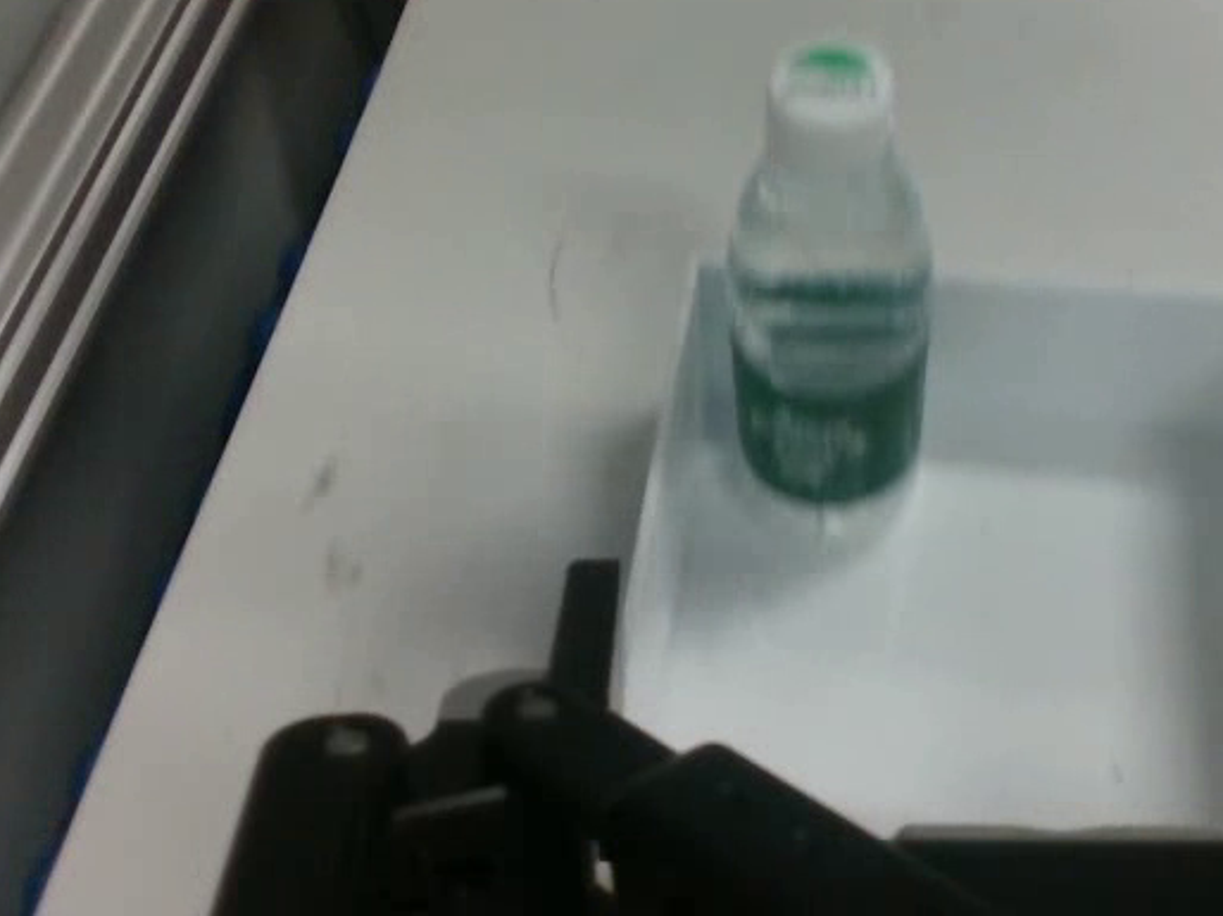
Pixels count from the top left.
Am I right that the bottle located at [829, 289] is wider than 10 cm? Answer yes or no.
no
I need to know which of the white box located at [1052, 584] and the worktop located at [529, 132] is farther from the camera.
The worktop is more distant.
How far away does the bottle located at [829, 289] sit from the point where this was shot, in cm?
That's 38.4 cm.
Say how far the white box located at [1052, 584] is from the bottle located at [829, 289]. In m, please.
0.150 m
